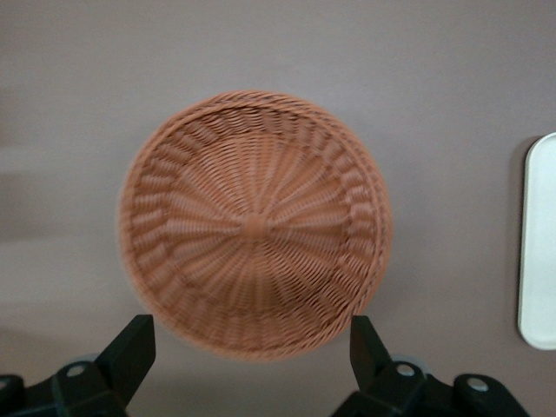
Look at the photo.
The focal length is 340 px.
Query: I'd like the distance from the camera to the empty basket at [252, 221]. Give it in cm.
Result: 40.2 cm
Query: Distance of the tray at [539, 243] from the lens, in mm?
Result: 409 mm
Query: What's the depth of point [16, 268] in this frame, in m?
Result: 0.424 m
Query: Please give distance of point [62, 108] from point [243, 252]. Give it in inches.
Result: 10.9 in
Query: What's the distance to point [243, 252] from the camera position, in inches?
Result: 16.1 in
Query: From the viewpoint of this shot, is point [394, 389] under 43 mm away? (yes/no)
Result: No
